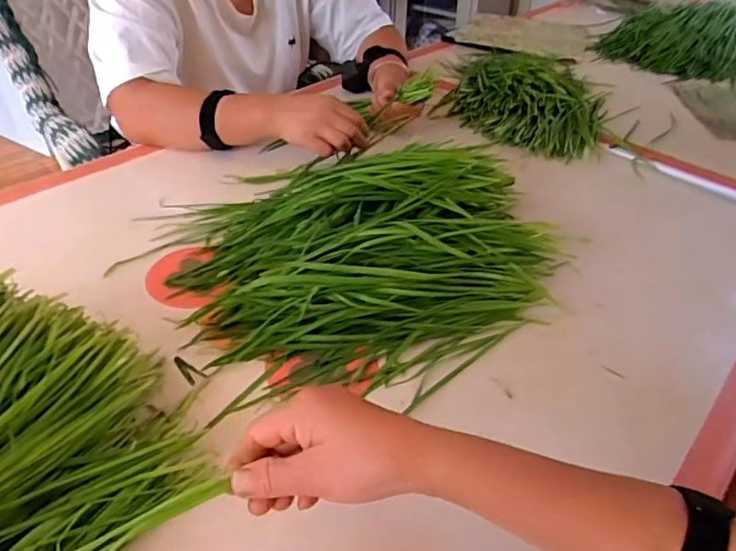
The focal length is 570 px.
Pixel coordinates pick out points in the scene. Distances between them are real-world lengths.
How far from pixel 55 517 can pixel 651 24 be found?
132.0 cm

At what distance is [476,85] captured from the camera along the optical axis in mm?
943

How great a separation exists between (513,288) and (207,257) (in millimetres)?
320

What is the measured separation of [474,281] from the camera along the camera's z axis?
21.78 inches

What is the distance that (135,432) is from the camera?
0.434 metres

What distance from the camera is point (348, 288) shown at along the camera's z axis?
20.67 inches

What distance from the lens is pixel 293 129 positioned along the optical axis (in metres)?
0.744

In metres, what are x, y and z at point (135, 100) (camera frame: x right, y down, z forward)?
(-0.316, -0.239, 0.797)

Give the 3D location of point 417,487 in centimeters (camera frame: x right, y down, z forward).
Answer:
(2.7, 11.4, 30.8)

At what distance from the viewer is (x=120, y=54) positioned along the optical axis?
80.9 cm

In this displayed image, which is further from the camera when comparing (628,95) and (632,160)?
(628,95)

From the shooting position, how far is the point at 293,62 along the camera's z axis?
102.9 cm

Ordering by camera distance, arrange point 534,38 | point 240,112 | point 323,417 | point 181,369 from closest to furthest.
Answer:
1. point 323,417
2. point 181,369
3. point 240,112
4. point 534,38

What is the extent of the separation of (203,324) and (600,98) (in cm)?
75.6

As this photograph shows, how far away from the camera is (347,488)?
1.022 feet

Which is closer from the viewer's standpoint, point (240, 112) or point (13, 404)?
point (13, 404)

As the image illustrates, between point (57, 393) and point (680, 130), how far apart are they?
903 mm

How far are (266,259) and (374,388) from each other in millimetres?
183

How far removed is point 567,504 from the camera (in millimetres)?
310

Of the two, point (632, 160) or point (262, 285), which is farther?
point (632, 160)

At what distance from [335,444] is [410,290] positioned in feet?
0.791

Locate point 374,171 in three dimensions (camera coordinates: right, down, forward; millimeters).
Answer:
(8, -111, 613)

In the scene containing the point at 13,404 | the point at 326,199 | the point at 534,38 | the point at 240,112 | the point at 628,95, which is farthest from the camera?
the point at 534,38
